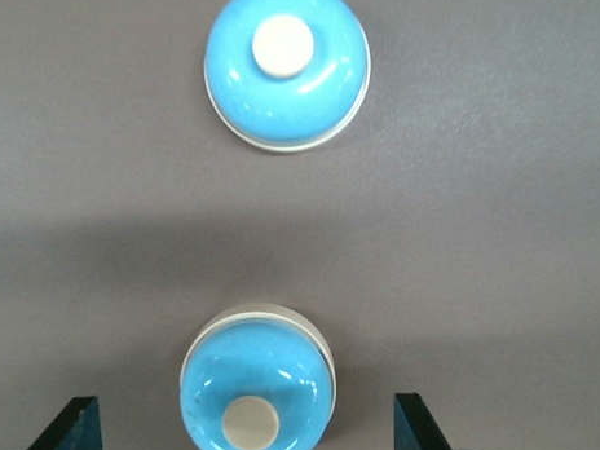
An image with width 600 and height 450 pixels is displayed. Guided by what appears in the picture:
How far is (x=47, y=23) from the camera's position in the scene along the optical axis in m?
0.201

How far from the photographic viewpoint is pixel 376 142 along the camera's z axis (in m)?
0.205

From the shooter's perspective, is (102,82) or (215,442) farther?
(102,82)

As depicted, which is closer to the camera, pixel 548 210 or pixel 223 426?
pixel 223 426

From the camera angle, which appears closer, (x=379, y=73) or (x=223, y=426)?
(x=223, y=426)

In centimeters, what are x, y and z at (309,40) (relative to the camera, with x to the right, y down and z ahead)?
(0.3, -6.0, 16.1)

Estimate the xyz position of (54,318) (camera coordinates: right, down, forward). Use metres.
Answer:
(-0.106, 0.041, 0.212)

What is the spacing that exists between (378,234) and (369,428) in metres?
0.084

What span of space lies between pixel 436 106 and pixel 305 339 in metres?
0.106

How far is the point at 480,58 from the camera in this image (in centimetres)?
20.1

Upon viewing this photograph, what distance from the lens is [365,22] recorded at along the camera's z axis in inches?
7.90

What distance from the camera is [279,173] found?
8.12 inches

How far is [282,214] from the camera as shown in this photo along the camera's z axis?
20.8cm

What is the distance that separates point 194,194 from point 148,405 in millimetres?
95

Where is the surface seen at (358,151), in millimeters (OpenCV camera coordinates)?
(24, -30, 205)

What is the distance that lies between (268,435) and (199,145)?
11.5 centimetres

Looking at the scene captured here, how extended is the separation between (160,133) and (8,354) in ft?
0.390

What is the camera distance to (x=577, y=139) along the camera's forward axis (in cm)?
20.4

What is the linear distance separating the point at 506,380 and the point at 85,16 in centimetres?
23.2

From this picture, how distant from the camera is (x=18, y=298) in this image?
21.1cm

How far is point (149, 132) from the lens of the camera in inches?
8.06
